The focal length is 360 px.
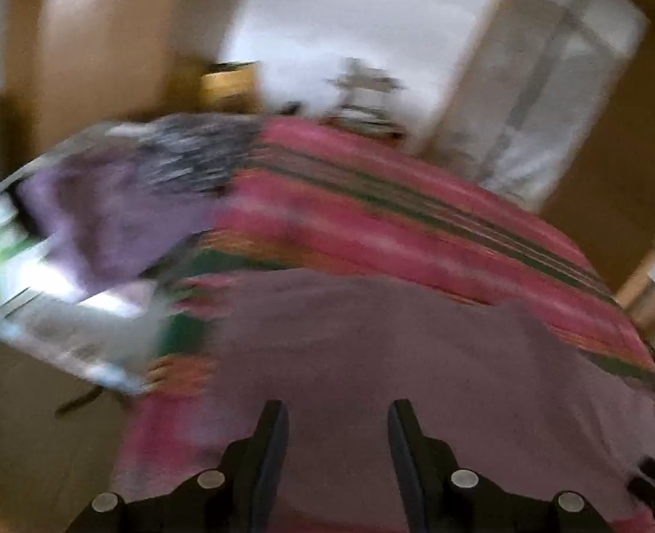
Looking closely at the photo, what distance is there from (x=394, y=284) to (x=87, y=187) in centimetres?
39.9

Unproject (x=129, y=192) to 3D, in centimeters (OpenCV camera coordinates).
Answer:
(-27.2, -11.0, 44.3)

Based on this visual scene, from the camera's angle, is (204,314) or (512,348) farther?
(512,348)

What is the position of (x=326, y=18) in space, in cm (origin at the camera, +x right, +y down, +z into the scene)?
(-1.4, -102.8, 123.9)

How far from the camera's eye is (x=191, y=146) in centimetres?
44.7

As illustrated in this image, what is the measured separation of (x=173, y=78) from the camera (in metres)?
0.99

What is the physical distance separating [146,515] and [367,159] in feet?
1.95

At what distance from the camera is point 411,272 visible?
36.5cm

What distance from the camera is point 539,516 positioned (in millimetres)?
58

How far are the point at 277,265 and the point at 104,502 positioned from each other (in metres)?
0.25

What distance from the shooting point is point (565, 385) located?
28.7 centimetres

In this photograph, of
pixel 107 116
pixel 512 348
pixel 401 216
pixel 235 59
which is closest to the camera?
pixel 512 348

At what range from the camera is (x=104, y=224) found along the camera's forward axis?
0.38 metres

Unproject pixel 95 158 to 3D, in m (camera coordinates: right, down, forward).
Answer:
(-0.343, -0.172, 0.443)

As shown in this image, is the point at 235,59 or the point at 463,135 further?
the point at 463,135

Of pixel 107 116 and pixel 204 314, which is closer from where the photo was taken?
pixel 204 314

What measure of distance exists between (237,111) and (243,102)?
0.05 metres

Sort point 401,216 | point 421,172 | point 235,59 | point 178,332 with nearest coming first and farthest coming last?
point 178,332, point 401,216, point 421,172, point 235,59

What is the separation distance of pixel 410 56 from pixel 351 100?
332 mm

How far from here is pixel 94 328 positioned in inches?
12.75

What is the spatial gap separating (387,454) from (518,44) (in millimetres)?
1966

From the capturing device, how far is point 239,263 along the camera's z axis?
29.0 cm

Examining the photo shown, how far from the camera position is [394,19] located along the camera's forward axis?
3.982ft
